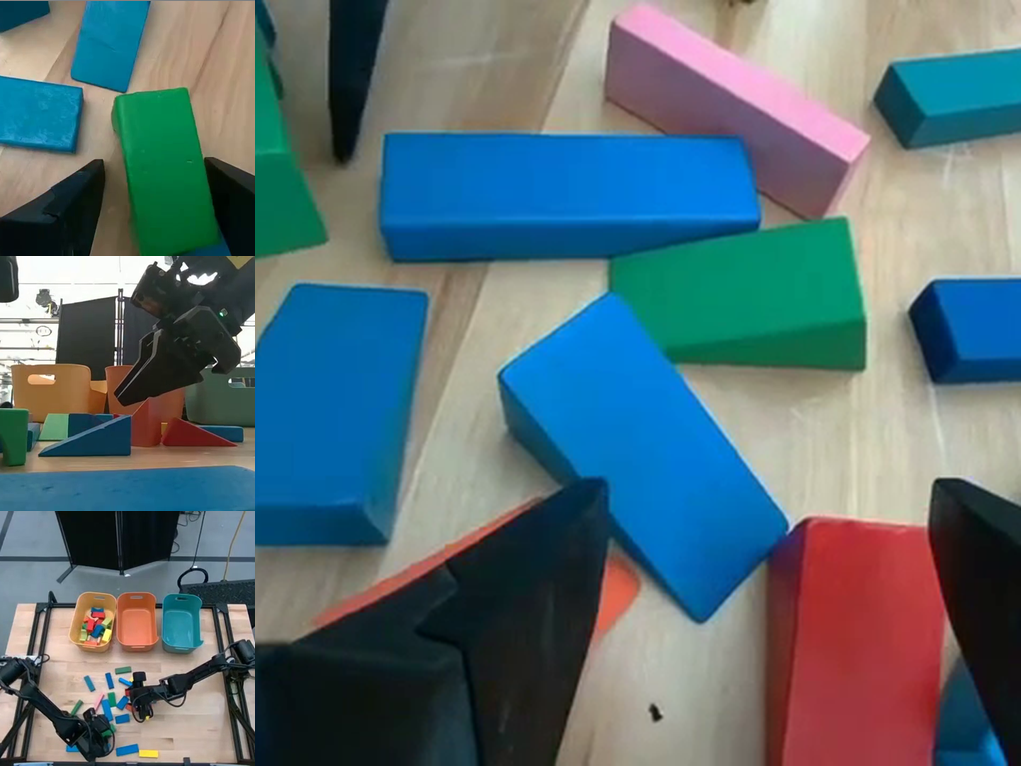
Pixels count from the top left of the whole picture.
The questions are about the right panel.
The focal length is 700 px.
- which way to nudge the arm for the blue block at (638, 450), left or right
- Left
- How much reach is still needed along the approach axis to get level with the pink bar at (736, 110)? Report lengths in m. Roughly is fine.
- 0.10 meters
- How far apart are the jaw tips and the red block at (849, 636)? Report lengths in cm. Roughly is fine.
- 4 centimeters
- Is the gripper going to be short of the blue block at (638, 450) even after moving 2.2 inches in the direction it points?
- No
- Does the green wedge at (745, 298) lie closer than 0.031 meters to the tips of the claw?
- No
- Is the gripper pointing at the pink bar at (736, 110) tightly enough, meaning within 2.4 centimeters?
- No
